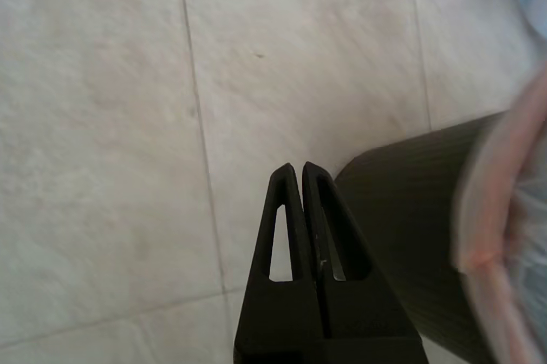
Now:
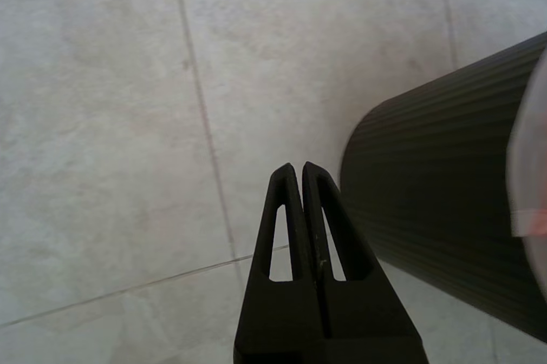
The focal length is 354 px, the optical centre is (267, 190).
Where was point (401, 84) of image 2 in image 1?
[380, 137]
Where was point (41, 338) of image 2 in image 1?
[36, 360]
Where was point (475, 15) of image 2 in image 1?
[446, 82]
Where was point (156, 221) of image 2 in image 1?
[154, 252]
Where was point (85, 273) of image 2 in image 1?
[84, 298]
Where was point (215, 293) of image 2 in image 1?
[204, 322]
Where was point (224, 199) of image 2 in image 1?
[218, 234]
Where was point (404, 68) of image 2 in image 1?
[384, 124]
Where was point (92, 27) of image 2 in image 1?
[111, 75]
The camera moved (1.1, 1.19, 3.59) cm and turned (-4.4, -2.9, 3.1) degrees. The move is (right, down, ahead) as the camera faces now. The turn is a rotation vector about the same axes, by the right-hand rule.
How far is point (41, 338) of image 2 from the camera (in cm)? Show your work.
In image 1: (36, 360)
Lens distortion: small
Without the rotation = (36, 360) rotated by (4.4, 2.9, -3.1) degrees = (76, 334)
Shift in x = 76 - 41 = 35 px
Pixels from centre = 76 - 267 = -191 px
Depth = (focal length * move right - pixels from centre * move ahead) / shift = (354 * 1.1 - (-191) * 3.59) / 35 = (389.4 - (-685.69)) / 35 = 1075.09 / 35 = 30.7 cm
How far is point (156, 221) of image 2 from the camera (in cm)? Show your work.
In image 1: (154, 252)
Lens distortion: small
Without the rotation = (154, 252) rotated by (4.4, 2.9, -3.1) degrees = (177, 229)
Shift in x = 177 - 156 = 21 px
Pixels from centre = 177 - 267 = -90 px
Depth = (focal length * move right - pixels from centre * move ahead) / shift = (354 * 1.1 - (-90) * 3.59) / 21 = (389.4 - (-323.1)) / 21 = 712.5 / 21 = 33.9 cm
